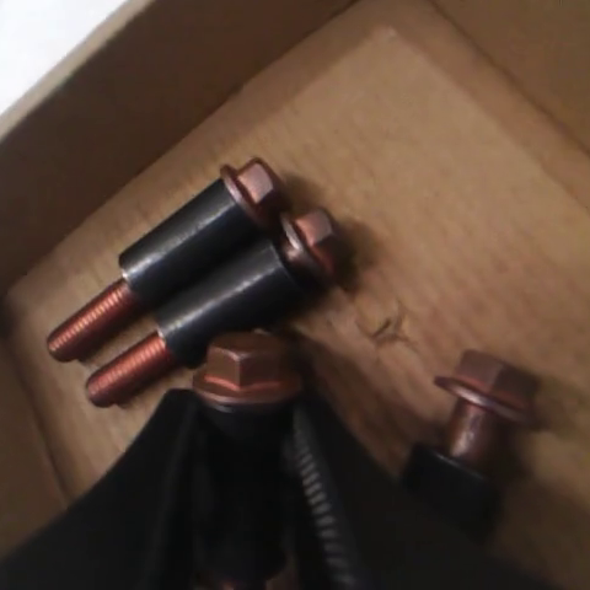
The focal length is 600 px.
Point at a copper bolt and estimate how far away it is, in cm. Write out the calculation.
Position in the image: (495, 392)
Edges: (446, 437), (518, 368)
Apparent size = sqrt((518 - 446)^2 + (437 - 368)^2) = 100 px
Actual size ≈ 1.9 cm
Distance from the camera = focal length * actual size / apparent size = 600 * 1.9 / 100 = 11.4 cm
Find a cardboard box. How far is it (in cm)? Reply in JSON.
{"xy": [462, 129], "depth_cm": 14.2}
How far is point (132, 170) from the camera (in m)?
0.168
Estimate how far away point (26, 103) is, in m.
0.139
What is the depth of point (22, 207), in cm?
15.8
